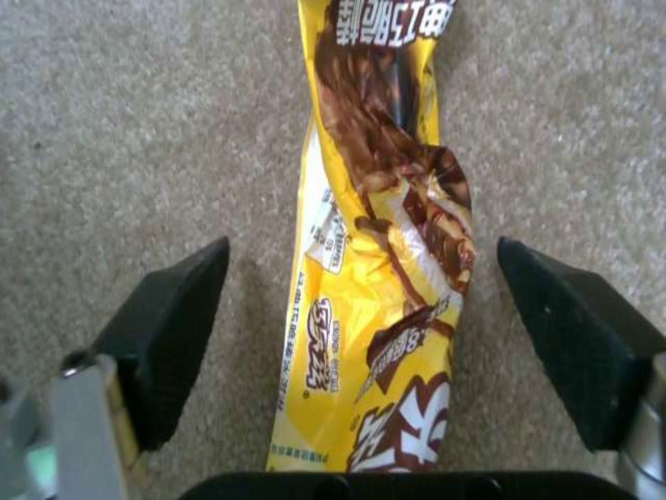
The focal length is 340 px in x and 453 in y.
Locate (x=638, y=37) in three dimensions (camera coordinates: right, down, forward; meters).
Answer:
(0.142, -0.074, 0.159)

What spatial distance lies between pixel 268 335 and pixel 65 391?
0.09 m

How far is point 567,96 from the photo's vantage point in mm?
156

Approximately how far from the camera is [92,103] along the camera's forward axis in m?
0.17

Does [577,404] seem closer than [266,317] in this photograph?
Yes

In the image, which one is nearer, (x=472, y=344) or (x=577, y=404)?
(x=577, y=404)

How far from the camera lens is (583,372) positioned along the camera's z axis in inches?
3.42

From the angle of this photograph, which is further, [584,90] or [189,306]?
[584,90]

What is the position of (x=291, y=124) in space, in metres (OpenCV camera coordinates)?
(-0.021, -0.044, 0.164)

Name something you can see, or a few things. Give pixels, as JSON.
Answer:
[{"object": "wrapper", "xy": [378, 229]}]

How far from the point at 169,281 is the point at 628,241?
18.0cm

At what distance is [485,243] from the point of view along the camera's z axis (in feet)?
0.49

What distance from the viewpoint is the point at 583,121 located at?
154 millimetres

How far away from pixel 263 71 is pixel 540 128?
0.13 metres

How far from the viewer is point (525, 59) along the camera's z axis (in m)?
0.16

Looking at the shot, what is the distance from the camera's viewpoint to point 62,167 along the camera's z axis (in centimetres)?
16.2

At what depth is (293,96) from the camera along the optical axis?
167 mm
